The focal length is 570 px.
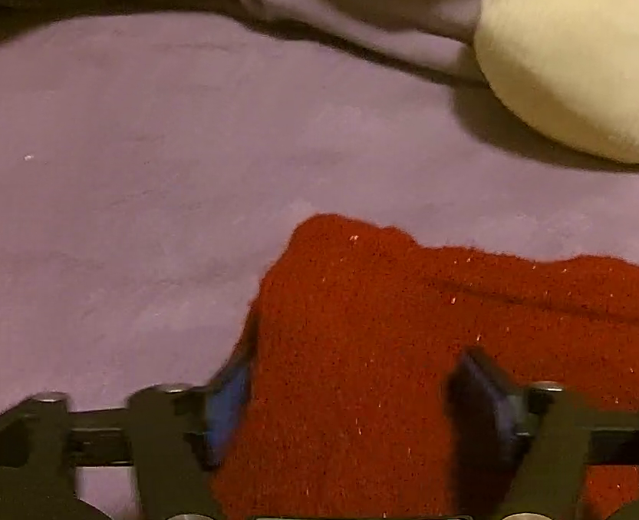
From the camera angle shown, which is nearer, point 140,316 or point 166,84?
point 140,316

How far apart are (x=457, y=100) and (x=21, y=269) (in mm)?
277

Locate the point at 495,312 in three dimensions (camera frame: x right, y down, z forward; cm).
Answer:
(5.6, 1.7, 17.7)

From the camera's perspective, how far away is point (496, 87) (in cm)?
32.9

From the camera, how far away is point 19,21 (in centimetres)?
38.0

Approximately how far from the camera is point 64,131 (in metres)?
0.285

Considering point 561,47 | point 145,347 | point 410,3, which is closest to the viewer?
point 145,347

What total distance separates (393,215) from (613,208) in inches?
5.19

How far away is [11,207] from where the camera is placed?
0.785 feet

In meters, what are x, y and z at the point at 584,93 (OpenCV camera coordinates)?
(0.155, -0.097, 0.302)

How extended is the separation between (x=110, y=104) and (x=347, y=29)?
0.169 m

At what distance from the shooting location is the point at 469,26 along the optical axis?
14.11 inches

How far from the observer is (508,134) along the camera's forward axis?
0.333 meters

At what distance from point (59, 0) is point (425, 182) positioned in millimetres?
335

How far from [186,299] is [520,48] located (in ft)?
0.775

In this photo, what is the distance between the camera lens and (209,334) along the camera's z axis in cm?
20.7

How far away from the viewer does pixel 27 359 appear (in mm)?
187

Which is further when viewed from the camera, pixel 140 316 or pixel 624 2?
pixel 624 2

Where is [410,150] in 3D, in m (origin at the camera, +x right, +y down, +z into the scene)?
(0.050, -0.059, 0.307)

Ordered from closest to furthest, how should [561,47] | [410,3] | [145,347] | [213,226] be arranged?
[145,347]
[213,226]
[561,47]
[410,3]

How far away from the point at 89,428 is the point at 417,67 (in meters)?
0.345

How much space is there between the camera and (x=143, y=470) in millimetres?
78

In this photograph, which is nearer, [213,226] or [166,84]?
[213,226]
